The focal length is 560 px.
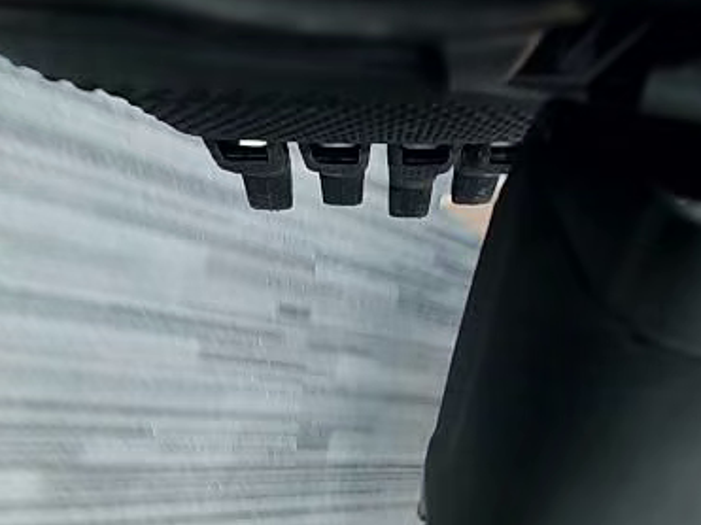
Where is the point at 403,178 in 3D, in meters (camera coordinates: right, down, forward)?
(0.013, -0.020, 0.135)

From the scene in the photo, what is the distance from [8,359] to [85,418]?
0.296ft

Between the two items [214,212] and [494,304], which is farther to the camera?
[214,212]

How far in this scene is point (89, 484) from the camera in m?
0.565

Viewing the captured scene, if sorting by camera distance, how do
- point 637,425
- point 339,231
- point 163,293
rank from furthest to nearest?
point 339,231 → point 163,293 → point 637,425

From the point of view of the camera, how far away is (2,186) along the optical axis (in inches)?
21.73

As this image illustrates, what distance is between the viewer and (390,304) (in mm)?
843

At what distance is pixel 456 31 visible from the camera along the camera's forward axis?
0.158ft

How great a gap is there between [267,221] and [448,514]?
68.4cm

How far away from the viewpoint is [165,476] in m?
0.611

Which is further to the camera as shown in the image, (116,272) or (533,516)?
(116,272)

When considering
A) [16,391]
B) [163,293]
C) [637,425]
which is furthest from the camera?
[163,293]

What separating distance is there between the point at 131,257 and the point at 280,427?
0.891 feet

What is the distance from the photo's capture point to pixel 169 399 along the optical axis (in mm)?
624

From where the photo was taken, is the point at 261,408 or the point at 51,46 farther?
the point at 261,408

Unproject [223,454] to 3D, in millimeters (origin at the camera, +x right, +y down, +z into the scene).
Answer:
(-147, 224, 655)

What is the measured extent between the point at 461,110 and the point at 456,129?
0.035 ft

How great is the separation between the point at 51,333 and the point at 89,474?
14.6cm

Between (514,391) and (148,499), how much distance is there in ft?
2.094

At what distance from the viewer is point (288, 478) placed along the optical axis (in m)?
0.703

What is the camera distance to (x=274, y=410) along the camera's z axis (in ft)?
2.305

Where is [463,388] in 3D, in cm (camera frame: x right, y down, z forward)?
(1.2, 1.4, 6.0)

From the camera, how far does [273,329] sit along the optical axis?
71.4cm
